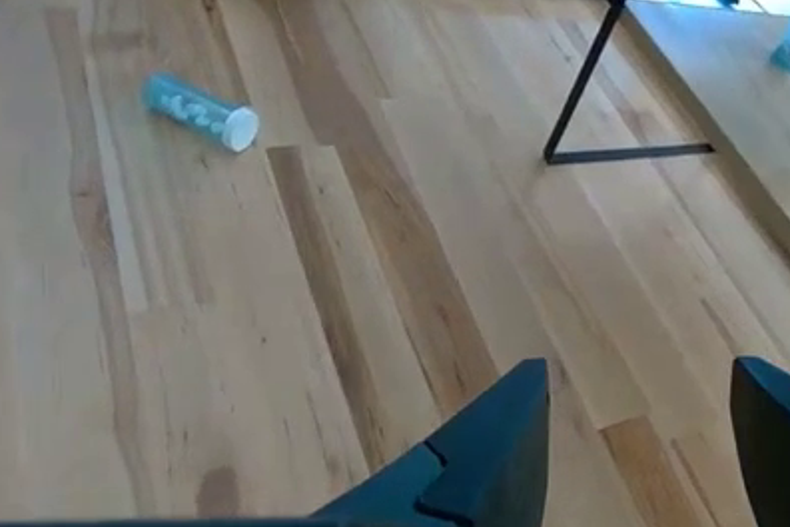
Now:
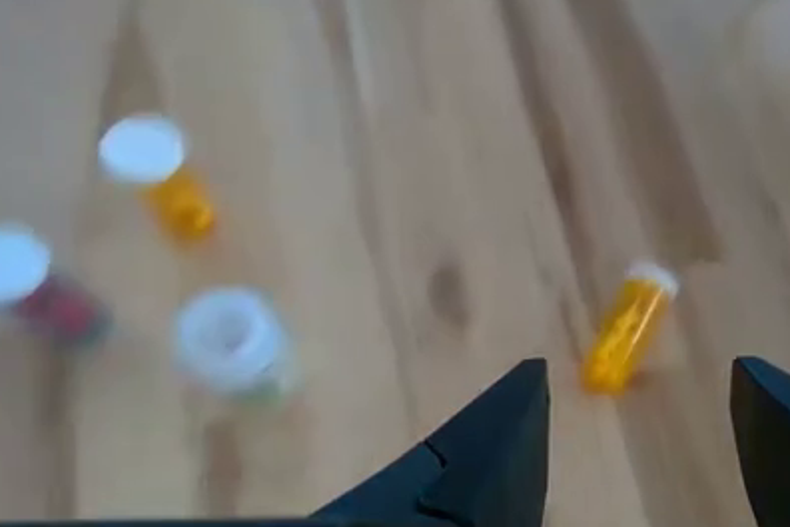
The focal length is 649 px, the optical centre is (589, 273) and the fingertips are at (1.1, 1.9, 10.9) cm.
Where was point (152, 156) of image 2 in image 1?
out of view
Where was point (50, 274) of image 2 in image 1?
out of view
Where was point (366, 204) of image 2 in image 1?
[123, 410]
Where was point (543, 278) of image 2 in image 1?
[331, 466]
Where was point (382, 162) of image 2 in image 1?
[145, 361]
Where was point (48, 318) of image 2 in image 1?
out of view
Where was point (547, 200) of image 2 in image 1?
[334, 382]
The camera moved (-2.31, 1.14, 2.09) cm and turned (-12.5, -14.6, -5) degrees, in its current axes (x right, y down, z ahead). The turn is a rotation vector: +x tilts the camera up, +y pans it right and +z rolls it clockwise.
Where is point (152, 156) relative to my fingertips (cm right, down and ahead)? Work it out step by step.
In image 1: out of view, so can't triangulate
Depth: about 24.5 cm
Right of the camera: about -16.7 cm
Down from the camera: about -4.5 cm
Offset = (right, down, depth) - fingertips = (-16.7, -4.5, 24.5) - (1.1, 1.9, 10.9) = (-17.8, -6.4, 13.6) cm
If I closed now, would that point be between the fingertips? no
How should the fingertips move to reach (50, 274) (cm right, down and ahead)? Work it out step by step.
In image 1: out of view, so can't triangulate
Depth: about 22.8 cm
Right of the camera: about -19.2 cm
Down from the camera: about 0.0 cm
Offset = (right, down, depth) - fingertips = (-19.2, 0.0, 22.8) - (1.1, 1.9, 10.9) = (-20.3, -1.9, 11.9) cm
If I closed now, would that point be between the fingertips? no
